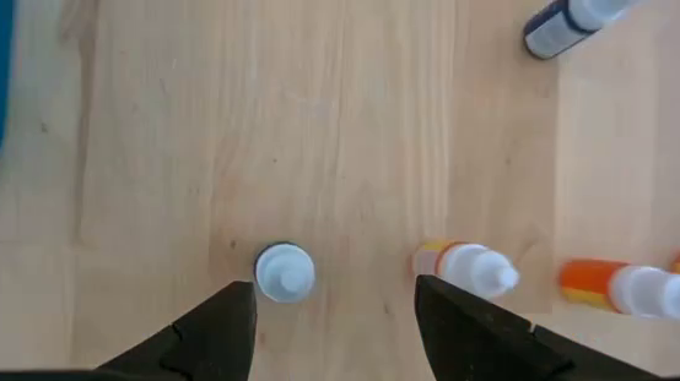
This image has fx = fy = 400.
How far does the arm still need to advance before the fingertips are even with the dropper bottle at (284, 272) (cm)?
about 2.3 cm
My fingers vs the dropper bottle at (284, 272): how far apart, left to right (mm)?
16 mm to the left
